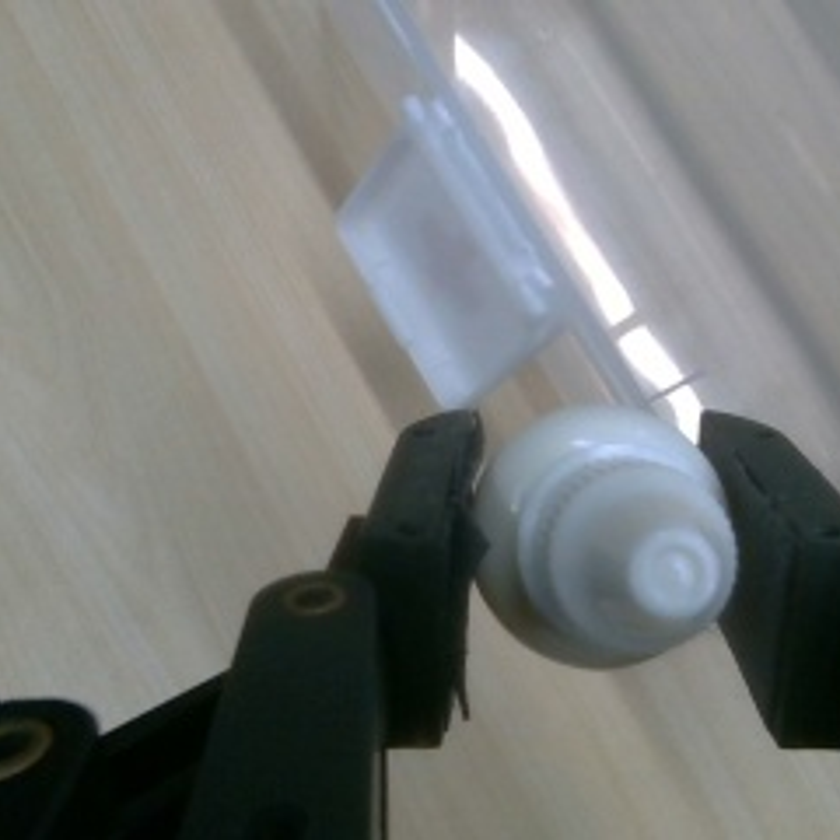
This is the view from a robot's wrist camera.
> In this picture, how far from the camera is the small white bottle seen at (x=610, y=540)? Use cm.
Approximately 7.4cm.
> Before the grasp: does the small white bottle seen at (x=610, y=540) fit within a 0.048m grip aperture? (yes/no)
Yes.
